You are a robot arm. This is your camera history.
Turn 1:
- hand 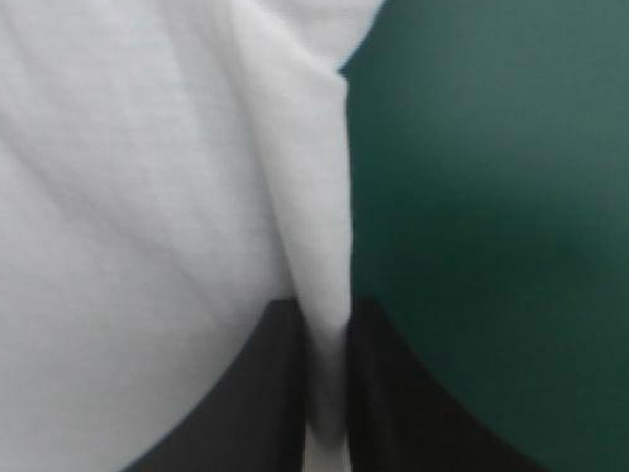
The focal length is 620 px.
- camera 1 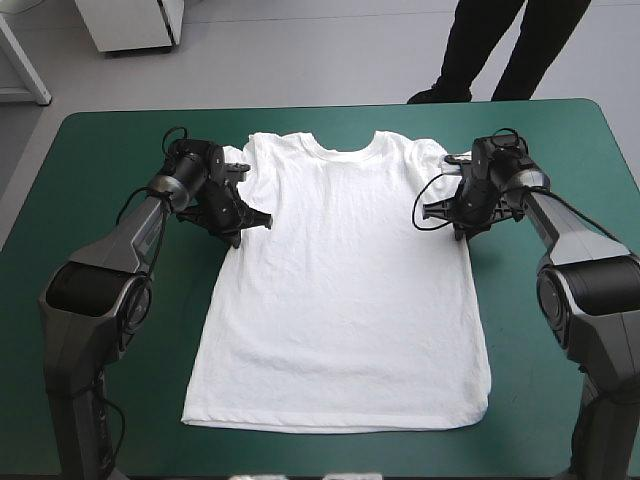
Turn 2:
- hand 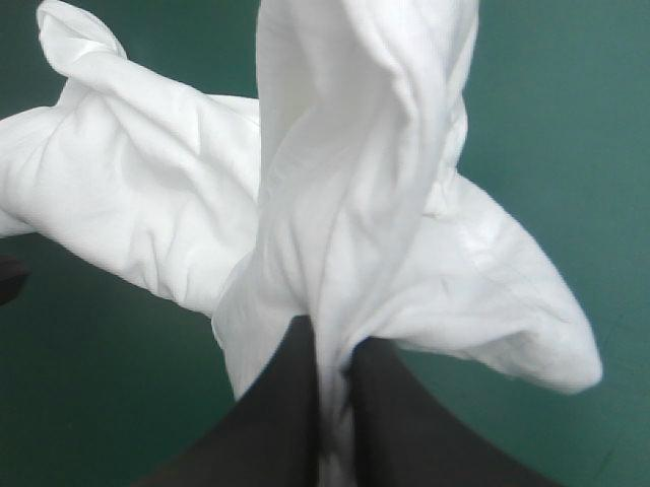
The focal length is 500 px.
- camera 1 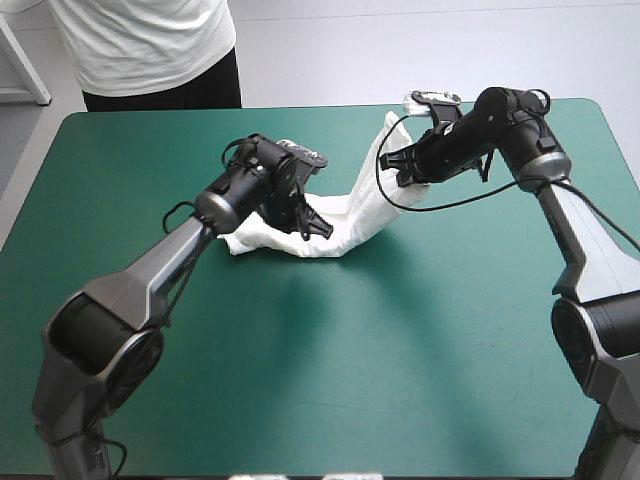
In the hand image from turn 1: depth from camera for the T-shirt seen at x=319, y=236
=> 11.0 cm
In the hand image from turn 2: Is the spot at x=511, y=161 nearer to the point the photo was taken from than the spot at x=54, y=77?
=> yep
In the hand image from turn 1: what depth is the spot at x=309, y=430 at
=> 12.5 cm
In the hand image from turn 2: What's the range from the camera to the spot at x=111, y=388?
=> 33.2 cm
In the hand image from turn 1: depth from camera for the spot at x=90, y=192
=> 11.5 cm
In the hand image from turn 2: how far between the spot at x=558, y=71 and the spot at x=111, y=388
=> 32.4 cm
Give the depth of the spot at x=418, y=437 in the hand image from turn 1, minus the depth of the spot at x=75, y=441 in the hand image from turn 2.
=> -26.3 cm
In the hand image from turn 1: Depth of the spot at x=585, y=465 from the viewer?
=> 12.7 cm
